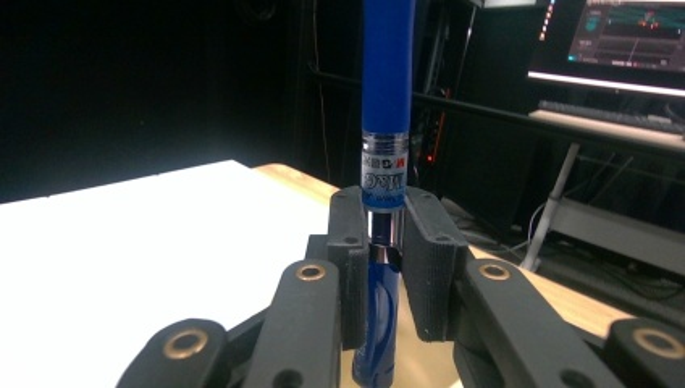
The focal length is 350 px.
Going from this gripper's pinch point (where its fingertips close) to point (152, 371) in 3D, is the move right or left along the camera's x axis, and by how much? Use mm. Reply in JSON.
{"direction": "left", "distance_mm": 35}

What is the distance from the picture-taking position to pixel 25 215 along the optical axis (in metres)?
0.361

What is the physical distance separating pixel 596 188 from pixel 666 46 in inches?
26.80

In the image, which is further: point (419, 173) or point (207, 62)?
point (419, 173)

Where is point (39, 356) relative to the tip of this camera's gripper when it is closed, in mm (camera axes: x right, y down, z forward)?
(-201, 97, 109)

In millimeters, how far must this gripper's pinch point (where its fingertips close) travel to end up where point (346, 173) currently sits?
1449

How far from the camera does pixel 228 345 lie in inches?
2.17

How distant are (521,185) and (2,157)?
1.787m

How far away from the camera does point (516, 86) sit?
1.637m

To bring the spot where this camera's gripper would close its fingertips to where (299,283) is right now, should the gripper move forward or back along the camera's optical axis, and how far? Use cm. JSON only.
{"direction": "back", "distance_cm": 5.1}

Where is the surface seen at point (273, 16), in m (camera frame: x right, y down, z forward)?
(-0.256, -0.658, 1.302)

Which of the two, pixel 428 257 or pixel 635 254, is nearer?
pixel 428 257

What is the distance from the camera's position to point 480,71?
177.5 centimetres

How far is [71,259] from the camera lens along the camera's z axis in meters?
0.311

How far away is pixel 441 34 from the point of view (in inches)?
72.10

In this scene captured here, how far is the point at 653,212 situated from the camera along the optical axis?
152.2 centimetres

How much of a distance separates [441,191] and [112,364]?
6.452 feet

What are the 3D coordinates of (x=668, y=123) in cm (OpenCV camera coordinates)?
(105.5, -22.7, 113.1)

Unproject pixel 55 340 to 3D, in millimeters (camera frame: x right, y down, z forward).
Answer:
(-192, 98, 234)

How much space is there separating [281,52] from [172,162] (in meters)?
0.594

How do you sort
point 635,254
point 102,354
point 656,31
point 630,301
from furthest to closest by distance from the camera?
1. point 630,301
2. point 635,254
3. point 656,31
4. point 102,354

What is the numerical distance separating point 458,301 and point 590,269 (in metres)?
2.007

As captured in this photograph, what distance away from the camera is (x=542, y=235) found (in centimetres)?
146.6

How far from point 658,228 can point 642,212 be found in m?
0.304

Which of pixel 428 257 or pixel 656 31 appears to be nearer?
pixel 428 257

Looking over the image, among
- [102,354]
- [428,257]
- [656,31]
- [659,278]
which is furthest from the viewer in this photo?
[659,278]

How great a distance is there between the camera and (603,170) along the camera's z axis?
1588 millimetres
